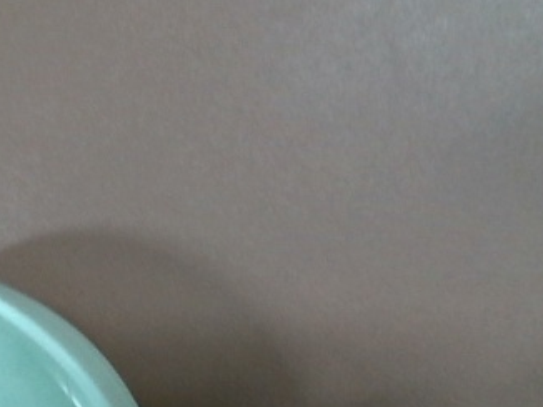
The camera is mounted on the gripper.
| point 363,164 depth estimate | 17.1 cm |
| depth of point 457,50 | 16.9 cm |
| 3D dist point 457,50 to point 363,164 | 3.6 cm |
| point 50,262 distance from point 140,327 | 3.2 cm |
